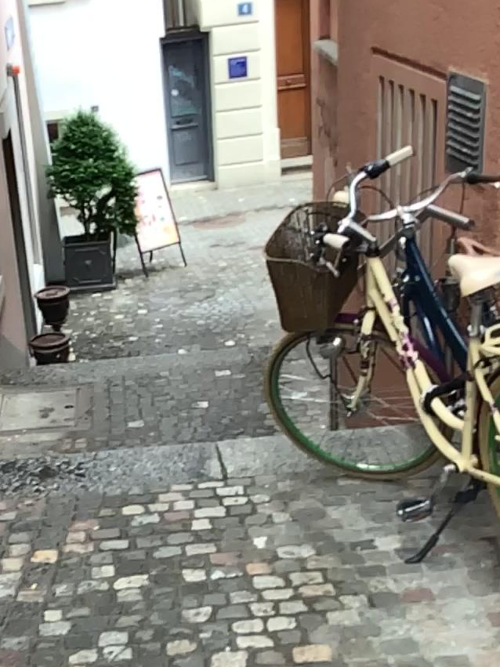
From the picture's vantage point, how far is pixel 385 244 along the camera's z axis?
4.29 meters

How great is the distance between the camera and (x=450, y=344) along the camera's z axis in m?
4.05

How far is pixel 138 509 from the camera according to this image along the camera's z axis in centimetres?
439

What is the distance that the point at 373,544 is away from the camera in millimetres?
3958

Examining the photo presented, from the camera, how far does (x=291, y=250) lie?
441 centimetres

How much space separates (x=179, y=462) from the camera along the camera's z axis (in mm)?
4867

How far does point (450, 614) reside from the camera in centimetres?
345
